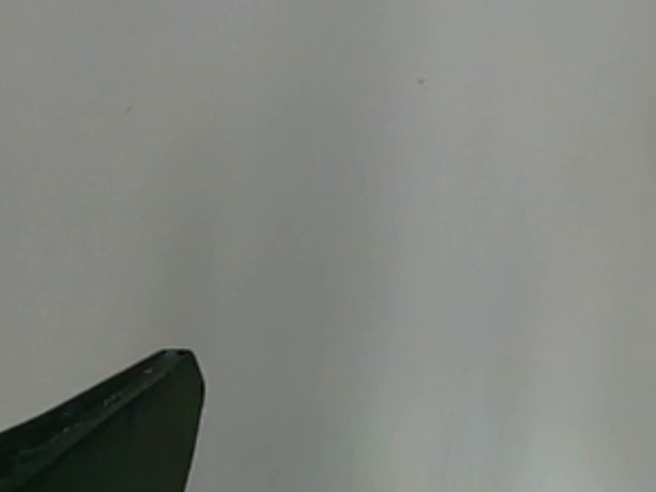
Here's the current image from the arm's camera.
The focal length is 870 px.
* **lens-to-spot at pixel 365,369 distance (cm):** 39
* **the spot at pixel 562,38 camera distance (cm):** 43
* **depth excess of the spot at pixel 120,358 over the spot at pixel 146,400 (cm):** 26
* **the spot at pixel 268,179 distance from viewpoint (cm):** 41
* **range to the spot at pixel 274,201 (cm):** 40
